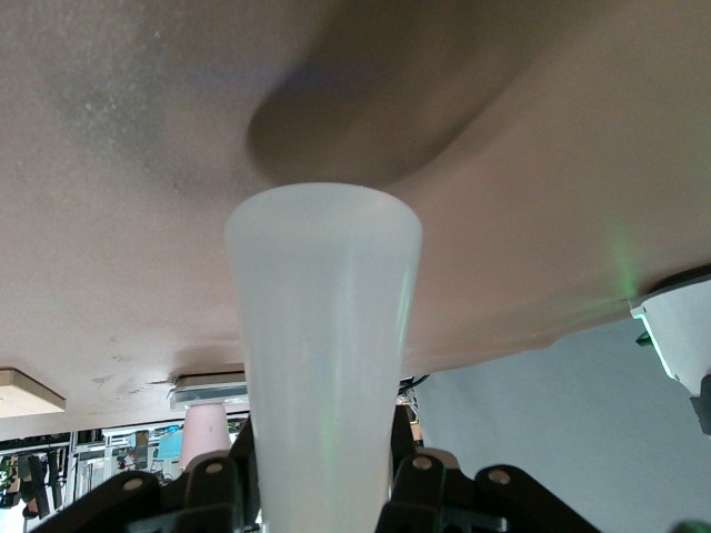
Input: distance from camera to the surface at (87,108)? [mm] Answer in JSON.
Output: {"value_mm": 118}
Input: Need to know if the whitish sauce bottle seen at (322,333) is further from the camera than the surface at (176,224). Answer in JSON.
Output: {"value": false}
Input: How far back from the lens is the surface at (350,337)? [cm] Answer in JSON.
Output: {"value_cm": 12.3}
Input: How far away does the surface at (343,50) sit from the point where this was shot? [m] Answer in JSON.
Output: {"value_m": 0.111}
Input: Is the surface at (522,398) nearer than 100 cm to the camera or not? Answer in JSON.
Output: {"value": false}
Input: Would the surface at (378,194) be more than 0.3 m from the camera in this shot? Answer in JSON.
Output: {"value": false}
